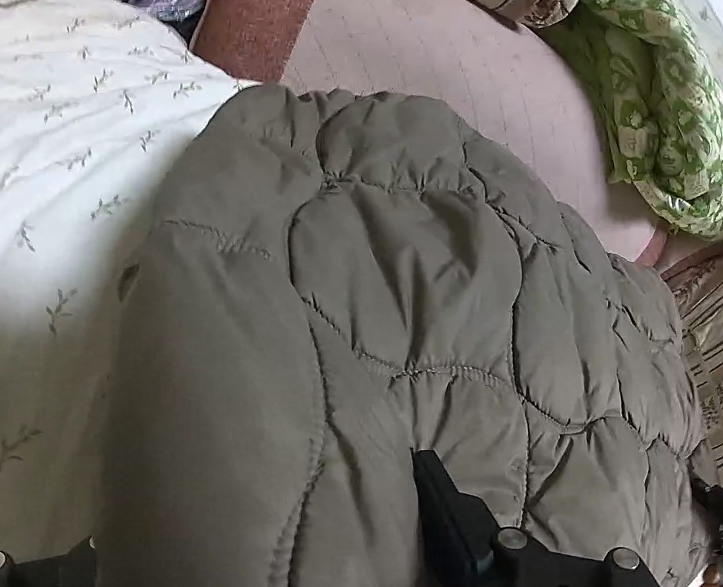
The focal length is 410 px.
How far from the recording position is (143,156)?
8.96 inches

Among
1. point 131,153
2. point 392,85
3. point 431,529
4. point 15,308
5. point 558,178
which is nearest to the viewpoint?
point 431,529

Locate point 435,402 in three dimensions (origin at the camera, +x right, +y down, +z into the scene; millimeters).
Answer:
(24, 34, 126)

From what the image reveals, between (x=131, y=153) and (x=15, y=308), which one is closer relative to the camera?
(x=15, y=308)

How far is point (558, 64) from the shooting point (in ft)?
1.473

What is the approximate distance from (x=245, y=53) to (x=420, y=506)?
418 millimetres

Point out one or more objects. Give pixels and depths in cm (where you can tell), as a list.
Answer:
- olive-grey quilted jacket [376, 318]: 13.3 cm
- pink sheet [431, 20]: 36.2 cm
- green patterned blanket [662, 109]

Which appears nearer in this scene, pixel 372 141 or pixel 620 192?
pixel 372 141

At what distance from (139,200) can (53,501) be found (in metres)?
0.171

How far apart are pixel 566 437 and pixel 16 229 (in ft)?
0.900

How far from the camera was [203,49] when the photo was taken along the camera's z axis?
14.00 inches

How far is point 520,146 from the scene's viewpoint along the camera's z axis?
0.450 meters

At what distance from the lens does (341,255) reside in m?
0.140

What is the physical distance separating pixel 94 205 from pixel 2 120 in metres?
0.115

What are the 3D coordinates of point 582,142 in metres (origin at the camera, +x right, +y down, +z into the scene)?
(0.300, -0.211, 0.467)

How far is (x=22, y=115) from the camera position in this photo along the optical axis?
187 mm

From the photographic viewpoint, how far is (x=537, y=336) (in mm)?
156

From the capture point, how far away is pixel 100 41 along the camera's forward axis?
0.259m
